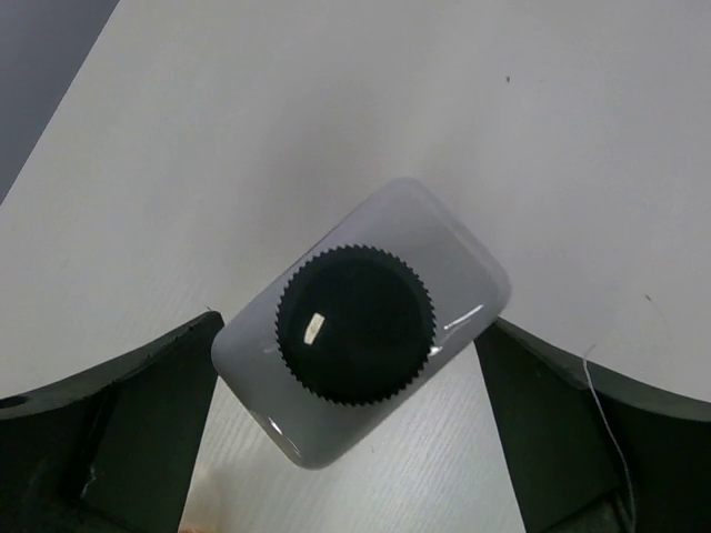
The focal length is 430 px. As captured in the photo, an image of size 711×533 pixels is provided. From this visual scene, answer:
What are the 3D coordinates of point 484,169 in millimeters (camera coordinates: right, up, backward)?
(82, 65, -276)

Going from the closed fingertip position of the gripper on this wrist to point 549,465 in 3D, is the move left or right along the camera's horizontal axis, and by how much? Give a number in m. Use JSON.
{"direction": "right", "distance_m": 0.046}

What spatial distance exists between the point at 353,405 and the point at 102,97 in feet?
1.004

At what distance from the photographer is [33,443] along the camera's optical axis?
6.2cm

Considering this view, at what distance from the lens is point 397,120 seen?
283 millimetres

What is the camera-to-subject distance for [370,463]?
0.859 feet

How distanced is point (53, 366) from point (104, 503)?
0.253 m

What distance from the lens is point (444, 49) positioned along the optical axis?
0.940 ft

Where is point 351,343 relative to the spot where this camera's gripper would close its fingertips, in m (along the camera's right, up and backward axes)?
(0.001, 0.002, 0.049)

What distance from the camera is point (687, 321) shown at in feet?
0.849

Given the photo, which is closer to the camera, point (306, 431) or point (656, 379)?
point (306, 431)

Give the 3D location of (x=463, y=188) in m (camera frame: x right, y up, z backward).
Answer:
(0.068, 0.052, -0.276)

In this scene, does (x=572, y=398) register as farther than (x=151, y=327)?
No

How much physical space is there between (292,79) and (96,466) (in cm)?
27.0

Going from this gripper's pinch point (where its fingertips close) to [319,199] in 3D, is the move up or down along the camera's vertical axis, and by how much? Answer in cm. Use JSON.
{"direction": "up", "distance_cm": 6.5}

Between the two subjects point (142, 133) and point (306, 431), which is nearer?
point (306, 431)

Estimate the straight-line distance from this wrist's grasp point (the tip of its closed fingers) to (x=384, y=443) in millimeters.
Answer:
144

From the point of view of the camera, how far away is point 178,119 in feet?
0.962

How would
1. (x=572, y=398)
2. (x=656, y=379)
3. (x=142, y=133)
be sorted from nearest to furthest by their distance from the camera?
(x=572, y=398)
(x=656, y=379)
(x=142, y=133)

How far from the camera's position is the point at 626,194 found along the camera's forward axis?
0.883 feet

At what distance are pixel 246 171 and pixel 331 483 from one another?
205mm

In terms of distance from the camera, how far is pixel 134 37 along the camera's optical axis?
0.991 feet

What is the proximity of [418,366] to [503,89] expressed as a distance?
0.800ft

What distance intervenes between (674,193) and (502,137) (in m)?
0.112

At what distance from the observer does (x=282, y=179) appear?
0.932ft

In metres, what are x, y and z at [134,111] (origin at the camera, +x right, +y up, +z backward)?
(-0.153, 0.110, -0.296)

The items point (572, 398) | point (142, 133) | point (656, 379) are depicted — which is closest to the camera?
point (572, 398)
